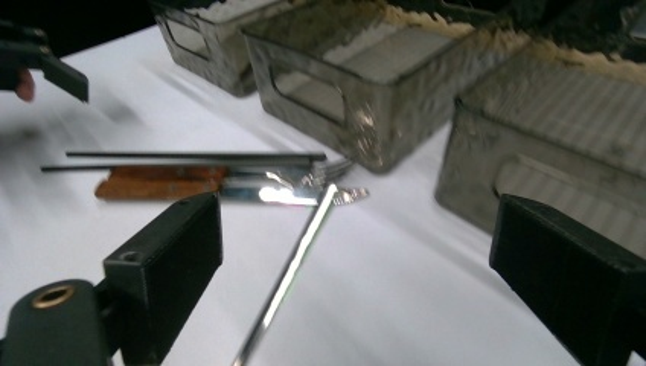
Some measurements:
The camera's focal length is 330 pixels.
Query: please estimate depth for pixel (393, 133)
Answer in meters.
Result: 0.225 m
Query: Pixel (258, 162): less than 0.5 m from camera?
Result: yes
Query: Tell me how far it is between pixel (363, 144) and pixel (258, 162). Answer in meters.
Result: 0.085 m
Query: I want to know how far pixel (203, 317) is from the camera. Answer in meters.
Result: 0.184 m
Query: Pixel (249, 22) — depth in meters?
Result: 0.305 m
Query: Based on this photo, what's the distance between pixel (393, 133) and pixel (247, 115) in meters?
Result: 0.158 m
Query: What distance separates pixel (247, 115) from the camera in meters?
Result: 0.321 m
Query: Tell me how far into the scene pixel (189, 37) sits, measured from the camera. Answer in meters.
Result: 0.404 m
